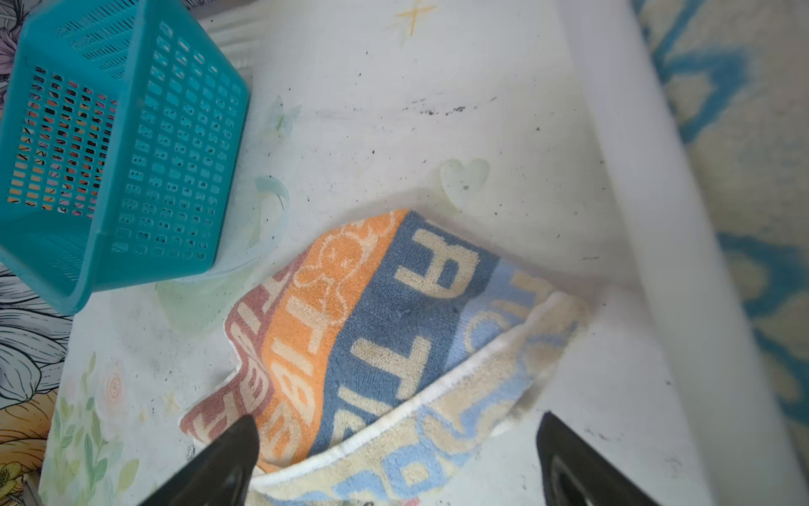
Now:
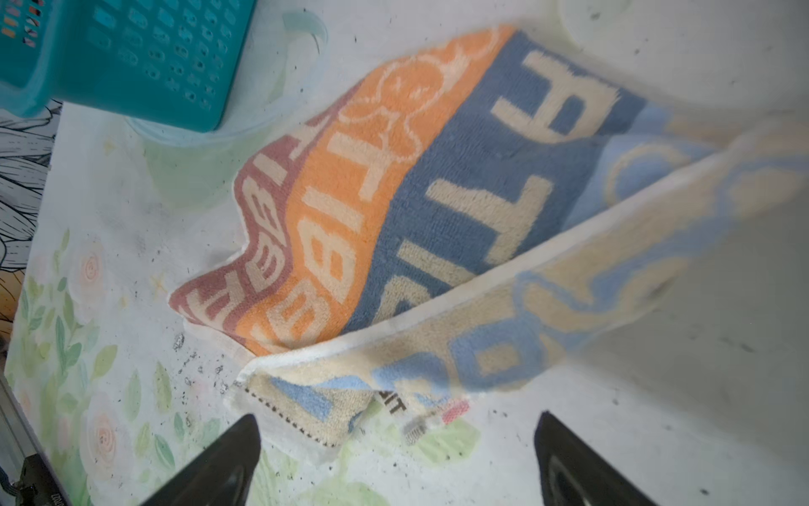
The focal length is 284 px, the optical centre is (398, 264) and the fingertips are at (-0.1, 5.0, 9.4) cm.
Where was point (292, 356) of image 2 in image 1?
[273, 477]
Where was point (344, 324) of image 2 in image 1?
[310, 445]
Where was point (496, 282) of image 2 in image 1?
[405, 414]
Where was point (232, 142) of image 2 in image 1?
[224, 278]
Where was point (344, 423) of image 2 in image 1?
out of view
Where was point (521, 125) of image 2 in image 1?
[417, 284]
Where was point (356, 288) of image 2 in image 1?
[317, 415]
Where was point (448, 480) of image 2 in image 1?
out of view
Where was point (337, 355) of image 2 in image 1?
[305, 475]
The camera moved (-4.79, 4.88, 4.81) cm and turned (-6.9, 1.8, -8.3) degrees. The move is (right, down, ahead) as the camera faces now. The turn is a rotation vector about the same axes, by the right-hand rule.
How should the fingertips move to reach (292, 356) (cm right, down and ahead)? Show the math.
Match in image 1: (273, 477)
Lens distortion: small, but non-square pixels can throw off triangulation
Depth by eye ≈ 15.4 cm
Right of the camera ≈ -5.8 cm
Down from the camera ≈ 4.6 cm
Offset = (right, down, depth) − fingertips = (-5.8, 4.6, 15.4) − (-0.1, 5.0, 9.4) = (-5.7, -0.4, 6.0) cm
Between the fingers? no
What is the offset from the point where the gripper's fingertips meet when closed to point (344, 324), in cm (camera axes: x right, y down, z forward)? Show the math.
Match in image 1: (310, 445)
Lens distortion: small, but non-square pixels can throw off triangulation
Depth by eye ≈ 15.1 cm
Right of the camera ≈ -2.9 cm
Down from the camera ≈ 2.9 cm
Offset = (right, down, depth) − fingertips = (-2.9, 2.9, 15.1) − (-0.1, 5.0, 9.4) = (-2.8, -2.1, 5.7) cm
Between the fingers? no
